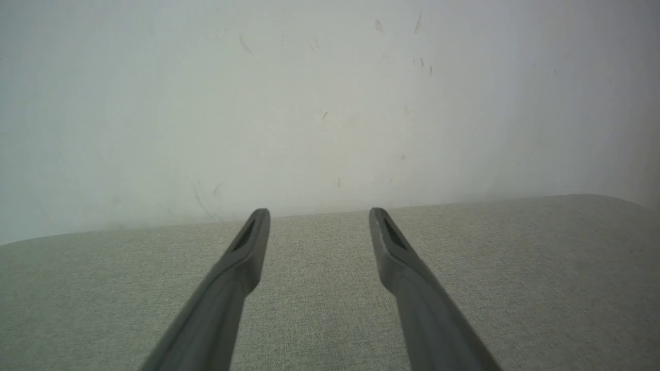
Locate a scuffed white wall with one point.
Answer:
[330,103]

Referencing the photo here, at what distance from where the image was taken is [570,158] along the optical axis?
565mm

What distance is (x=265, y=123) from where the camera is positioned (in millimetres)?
421

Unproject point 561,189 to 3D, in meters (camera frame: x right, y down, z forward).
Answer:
(0.583, 0.026, 0.606)

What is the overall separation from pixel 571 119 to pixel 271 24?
24.68 inches

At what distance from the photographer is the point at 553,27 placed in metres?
0.411

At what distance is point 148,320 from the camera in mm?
205

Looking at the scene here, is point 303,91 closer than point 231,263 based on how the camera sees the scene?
No

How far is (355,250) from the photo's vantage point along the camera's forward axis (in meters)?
0.281

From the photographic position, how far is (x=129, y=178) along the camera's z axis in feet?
1.416

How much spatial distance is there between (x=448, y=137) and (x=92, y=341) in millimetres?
558

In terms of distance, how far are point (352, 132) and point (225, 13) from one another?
0.260 meters

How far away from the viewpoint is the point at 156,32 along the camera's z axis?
0.333 meters

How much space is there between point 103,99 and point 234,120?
189 millimetres

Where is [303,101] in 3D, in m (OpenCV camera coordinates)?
(-0.038, -0.126, 0.412)

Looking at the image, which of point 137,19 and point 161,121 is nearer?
point 137,19

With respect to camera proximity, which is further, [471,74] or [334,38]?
[471,74]

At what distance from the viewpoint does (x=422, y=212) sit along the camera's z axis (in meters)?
0.353
